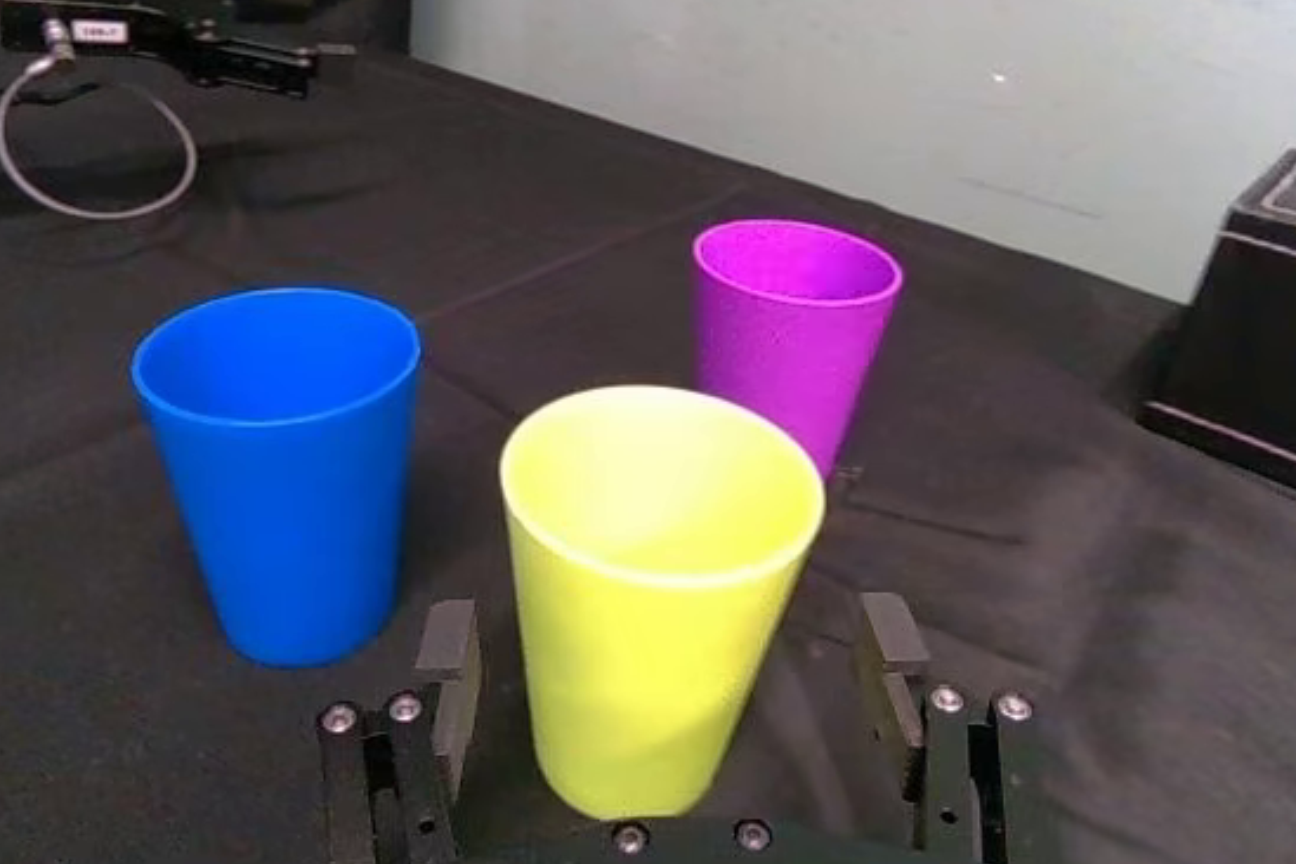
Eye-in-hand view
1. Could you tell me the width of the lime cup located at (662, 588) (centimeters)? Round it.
The width across the lime cup located at (662, 588) works out to 5 cm.
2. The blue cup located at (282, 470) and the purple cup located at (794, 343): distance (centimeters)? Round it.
The actual distance between the blue cup located at (282, 470) and the purple cup located at (794, 343) is close to 14 cm.
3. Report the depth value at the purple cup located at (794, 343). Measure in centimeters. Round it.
The camera sees the purple cup located at (794, 343) at a depth of 26 cm.
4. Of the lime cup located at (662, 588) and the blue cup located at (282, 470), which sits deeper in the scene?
Looking at the lime cup located at (662, 588) and the blue cup located at (282, 470), the one further back is the blue cup.
